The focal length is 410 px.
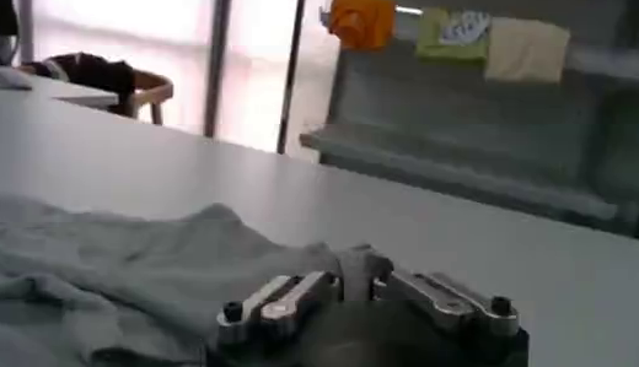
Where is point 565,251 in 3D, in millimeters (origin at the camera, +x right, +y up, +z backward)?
(302, -83, -479)

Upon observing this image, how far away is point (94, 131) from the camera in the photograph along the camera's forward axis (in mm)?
668

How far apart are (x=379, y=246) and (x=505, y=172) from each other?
3.032ft

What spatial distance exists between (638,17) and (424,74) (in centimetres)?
65.7

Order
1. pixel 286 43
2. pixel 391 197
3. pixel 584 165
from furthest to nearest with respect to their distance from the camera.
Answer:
pixel 286 43 > pixel 584 165 > pixel 391 197

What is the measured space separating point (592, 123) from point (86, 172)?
1.46 m

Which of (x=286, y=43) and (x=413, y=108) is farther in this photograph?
(x=286, y=43)

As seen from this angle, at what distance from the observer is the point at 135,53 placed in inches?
84.88

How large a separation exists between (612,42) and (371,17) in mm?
830

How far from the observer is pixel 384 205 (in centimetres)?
53.5

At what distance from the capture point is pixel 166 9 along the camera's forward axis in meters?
2.04

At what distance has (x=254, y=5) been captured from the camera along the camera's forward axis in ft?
6.09

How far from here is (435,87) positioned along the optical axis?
4.774ft

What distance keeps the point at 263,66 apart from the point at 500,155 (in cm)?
112.1

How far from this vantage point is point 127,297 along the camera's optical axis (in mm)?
265

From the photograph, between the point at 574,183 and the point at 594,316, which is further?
the point at 574,183

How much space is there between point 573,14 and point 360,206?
1.25 m

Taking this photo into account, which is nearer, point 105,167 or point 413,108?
point 105,167

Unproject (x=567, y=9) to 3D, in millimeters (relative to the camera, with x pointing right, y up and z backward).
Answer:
(823, 579, -1289)

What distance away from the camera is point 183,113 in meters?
2.14

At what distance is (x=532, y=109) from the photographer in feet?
4.48

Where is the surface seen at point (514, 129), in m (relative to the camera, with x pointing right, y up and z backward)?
(0.692, 0.192, -1.399)

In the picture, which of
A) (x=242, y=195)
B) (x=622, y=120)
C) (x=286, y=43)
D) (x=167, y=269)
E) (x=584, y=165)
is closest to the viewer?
(x=167, y=269)
